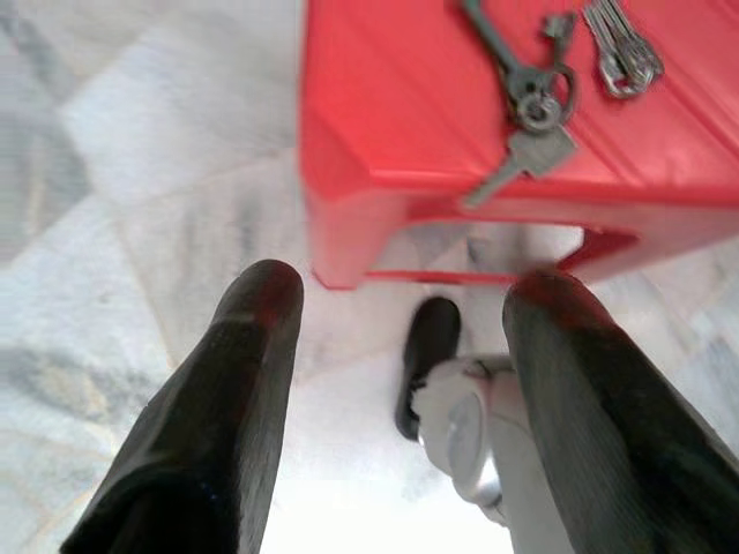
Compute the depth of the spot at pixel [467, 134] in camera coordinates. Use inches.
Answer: 9 in.
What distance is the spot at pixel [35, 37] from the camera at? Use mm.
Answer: 683 mm.
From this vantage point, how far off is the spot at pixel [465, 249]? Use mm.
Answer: 665 mm.
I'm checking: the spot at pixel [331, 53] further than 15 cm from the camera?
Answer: Yes.
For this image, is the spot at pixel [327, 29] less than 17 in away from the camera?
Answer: Yes.
